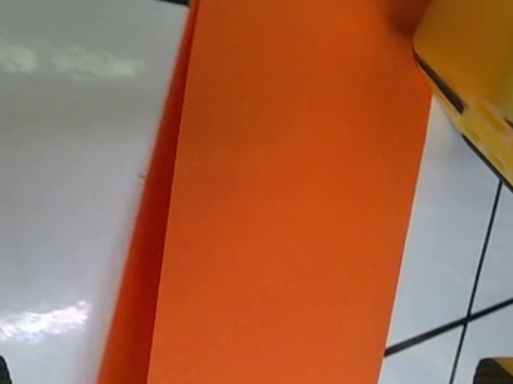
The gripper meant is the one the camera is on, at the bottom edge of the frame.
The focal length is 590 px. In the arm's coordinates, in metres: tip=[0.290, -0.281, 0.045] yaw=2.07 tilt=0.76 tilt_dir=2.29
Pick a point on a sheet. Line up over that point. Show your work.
Sheet: at (303, 107)
Going straight down, the gripper lands at: (119, 298)
Offset right in the image ≈ 0.052 m
Offset up in the image ≈ 0.032 m
Image right, in the arm's axes = (cos(yaw), sin(yaw)) = (cos(2.07), sin(2.07)) = (-0.479, 0.878)
Image up, in the arm's axes = (-sin(yaw), cos(yaw)) = (-0.878, -0.479)
Move = offset right * image right + offset up * image up = 0.052 * (-0.479, 0.878) + 0.032 * (-0.878, -0.479) = (-0.053, 0.030) m
Goal = tip + move = (0.290, -0.281) + (-0.053, 0.030) = (0.237, -0.251) m
Distance to move = sqrt((-0.053)^2 + 0.030^2) = 0.061 m
Already lined up (within 0.02 m)? 0.061 >= 0.02, so no
